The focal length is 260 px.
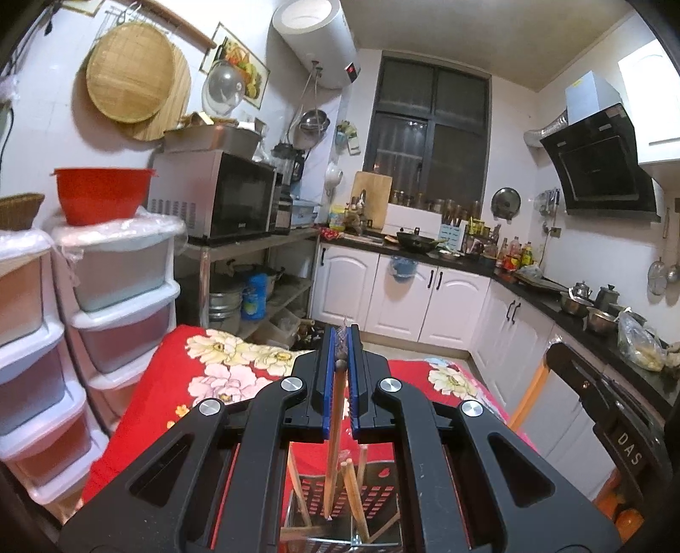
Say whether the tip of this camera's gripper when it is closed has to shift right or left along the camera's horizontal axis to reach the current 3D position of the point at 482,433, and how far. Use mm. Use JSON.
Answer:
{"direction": "right", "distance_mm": 39}

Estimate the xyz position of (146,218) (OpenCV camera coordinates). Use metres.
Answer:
(-0.418, -0.114, 0.448)

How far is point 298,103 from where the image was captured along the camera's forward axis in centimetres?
170.7

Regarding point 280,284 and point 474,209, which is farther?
point 474,209

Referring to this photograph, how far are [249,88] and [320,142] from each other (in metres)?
0.855

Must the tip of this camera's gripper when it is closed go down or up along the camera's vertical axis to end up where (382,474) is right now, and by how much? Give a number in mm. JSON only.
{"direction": "down", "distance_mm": 167}

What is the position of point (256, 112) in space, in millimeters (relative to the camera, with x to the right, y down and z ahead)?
(-486, -929, 1272)

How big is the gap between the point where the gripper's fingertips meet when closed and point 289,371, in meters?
0.441

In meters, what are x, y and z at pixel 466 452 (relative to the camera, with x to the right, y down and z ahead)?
(0.035, 0.049, 0.052)

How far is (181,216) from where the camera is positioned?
0.686 meters

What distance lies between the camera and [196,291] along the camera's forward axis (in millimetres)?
758

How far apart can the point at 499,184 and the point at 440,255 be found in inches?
39.84

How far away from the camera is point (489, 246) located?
197.7cm

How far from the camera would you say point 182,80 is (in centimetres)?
65.7

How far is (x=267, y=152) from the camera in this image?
1533mm

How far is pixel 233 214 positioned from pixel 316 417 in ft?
2.687

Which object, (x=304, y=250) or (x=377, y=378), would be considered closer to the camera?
(x=377, y=378)

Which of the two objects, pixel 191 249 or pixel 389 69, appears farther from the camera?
pixel 389 69

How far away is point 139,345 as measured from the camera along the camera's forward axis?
1.631ft

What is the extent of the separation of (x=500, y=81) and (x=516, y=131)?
0.595 m

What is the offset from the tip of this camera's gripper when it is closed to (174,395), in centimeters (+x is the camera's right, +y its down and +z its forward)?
(-30.5, 19.4, 24.2)

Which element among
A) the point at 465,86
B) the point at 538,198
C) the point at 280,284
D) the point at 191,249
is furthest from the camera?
the point at 465,86

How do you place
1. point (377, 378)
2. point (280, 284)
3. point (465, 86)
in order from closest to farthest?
point (377, 378), point (280, 284), point (465, 86)

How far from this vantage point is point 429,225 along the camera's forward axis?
2.161 metres

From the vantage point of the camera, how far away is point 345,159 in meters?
2.176

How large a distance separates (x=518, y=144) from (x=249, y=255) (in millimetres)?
2529

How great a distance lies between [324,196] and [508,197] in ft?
5.363
